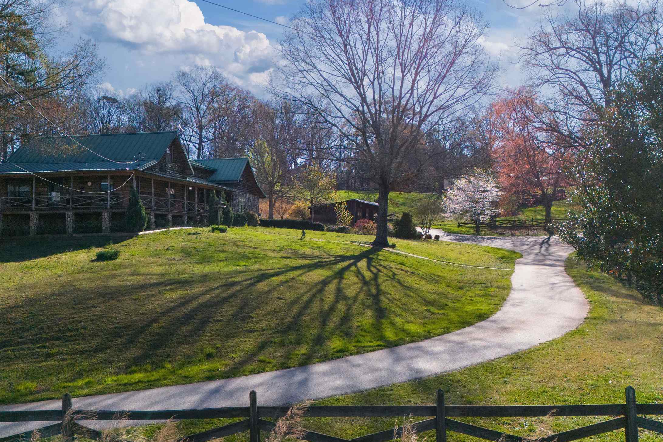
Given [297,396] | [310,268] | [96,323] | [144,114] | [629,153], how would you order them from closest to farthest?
[629,153] < [297,396] < [96,323] < [310,268] < [144,114]

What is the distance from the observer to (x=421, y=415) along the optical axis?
581 cm

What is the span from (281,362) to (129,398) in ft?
11.6

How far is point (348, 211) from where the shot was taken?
181 ft

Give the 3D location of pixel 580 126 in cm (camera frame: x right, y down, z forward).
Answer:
(1250, -477, 2803)

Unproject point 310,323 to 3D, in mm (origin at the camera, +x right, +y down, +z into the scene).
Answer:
(-603, 2890, 14754)

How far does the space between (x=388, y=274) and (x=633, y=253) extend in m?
15.4

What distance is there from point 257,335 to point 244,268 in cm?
699

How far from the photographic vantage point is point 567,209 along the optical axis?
29.1ft

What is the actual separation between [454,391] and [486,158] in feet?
93.7

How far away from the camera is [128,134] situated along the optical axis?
35242 millimetres

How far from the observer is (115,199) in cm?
2990

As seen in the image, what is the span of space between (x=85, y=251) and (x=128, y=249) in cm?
216

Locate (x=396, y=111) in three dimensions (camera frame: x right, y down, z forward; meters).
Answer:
(3.69, -6.36, 31.41)

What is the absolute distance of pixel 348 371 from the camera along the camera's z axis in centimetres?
1123

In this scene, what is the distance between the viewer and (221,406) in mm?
8837

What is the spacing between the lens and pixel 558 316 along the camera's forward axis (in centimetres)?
1735

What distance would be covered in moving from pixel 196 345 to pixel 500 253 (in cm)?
2852

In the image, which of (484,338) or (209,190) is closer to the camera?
(484,338)

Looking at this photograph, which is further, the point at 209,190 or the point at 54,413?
the point at 209,190

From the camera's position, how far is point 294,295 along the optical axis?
56.0 ft

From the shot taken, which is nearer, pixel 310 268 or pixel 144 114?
pixel 310 268

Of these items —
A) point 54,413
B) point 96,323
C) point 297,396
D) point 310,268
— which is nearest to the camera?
point 54,413
